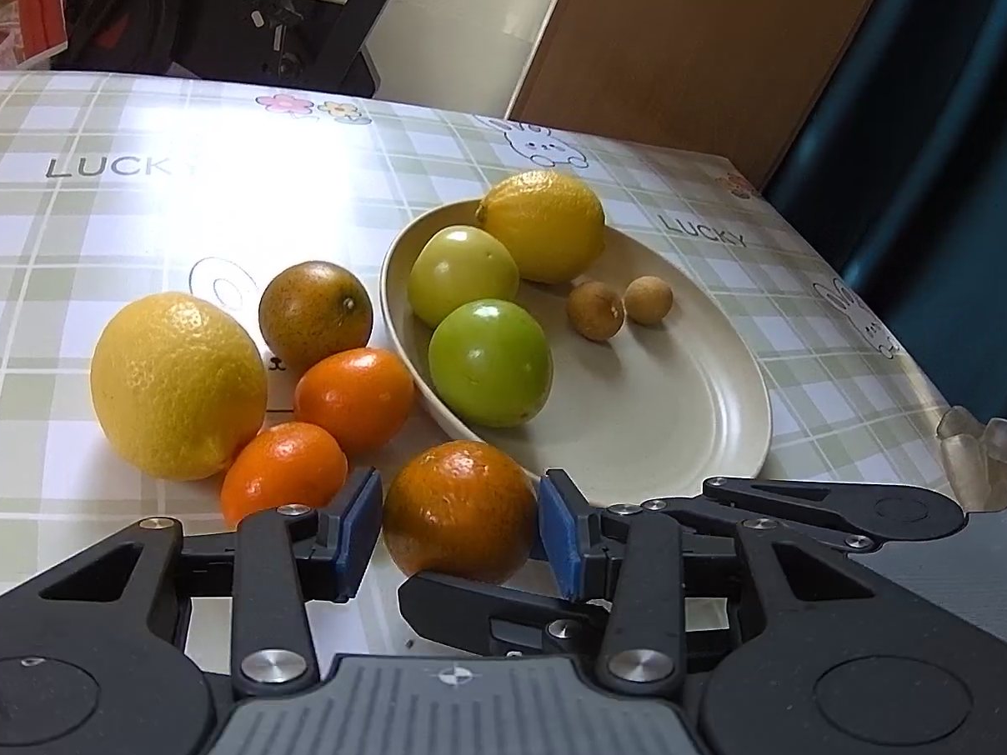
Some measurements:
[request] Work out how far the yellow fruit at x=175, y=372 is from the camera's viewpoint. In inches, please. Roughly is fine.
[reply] 6 inches
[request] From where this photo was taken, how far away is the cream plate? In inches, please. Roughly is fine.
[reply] 11 inches
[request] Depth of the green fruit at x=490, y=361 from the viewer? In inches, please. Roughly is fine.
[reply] 8 inches
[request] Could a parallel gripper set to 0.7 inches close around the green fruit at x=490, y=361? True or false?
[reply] false
